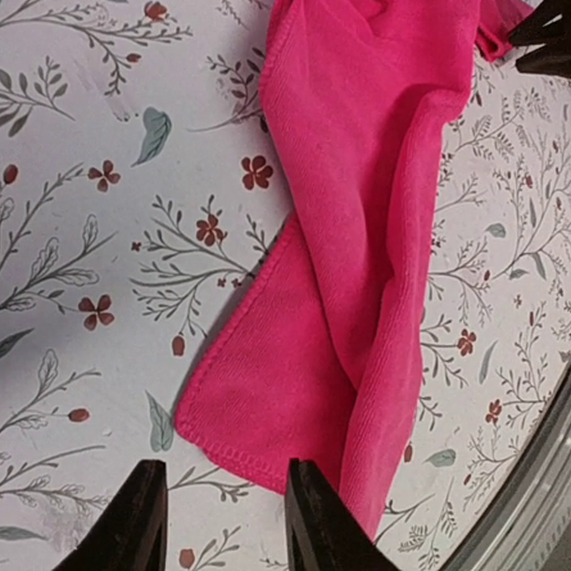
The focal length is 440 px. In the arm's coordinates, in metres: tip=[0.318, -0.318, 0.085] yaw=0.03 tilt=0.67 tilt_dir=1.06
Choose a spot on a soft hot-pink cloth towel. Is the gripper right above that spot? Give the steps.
Soft hot-pink cloth towel: pixel (311, 375)
Where the gripper would land: (151, 407)
Error right in the image ≈ 0.072 m
Error up in the image ≈ 0.010 m
Image right, in the arm's axes = (cos(yaw), sin(yaw)) = (cos(0.03), sin(0.03)) = (1.000, 0.030)
Image up, in the arm's axes = (-sin(yaw), cos(yaw)) = (-0.030, 1.000)
Move = error right × image right + error up × image up = 0.072 × (1.000, 0.030) + 0.010 × (-0.030, 1.000) = (0.072, 0.012) m
New position = tip + move = (0.318, -0.318) + (0.072, 0.012) = (0.390, -0.306) m
Distance to move = √(0.072² + 0.012²) = 0.073 m
Lined up (within 0.02 m)? 0.073 ≥ 0.02, so no
